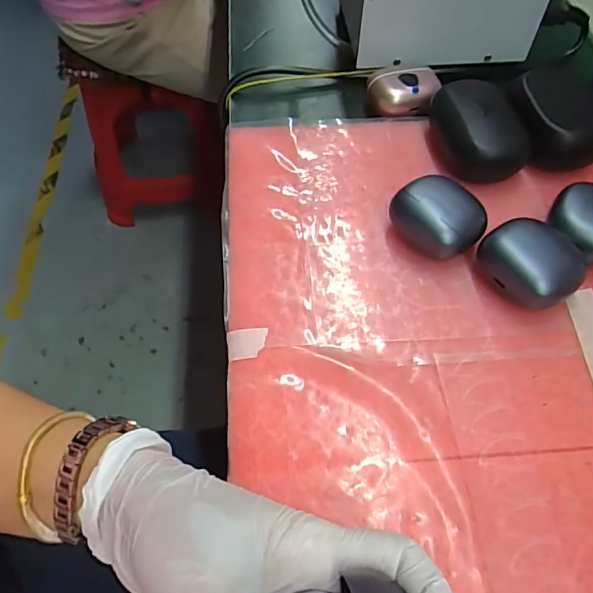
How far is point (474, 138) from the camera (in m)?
0.349
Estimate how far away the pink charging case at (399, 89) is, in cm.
41.6
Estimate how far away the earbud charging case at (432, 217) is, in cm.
32.1
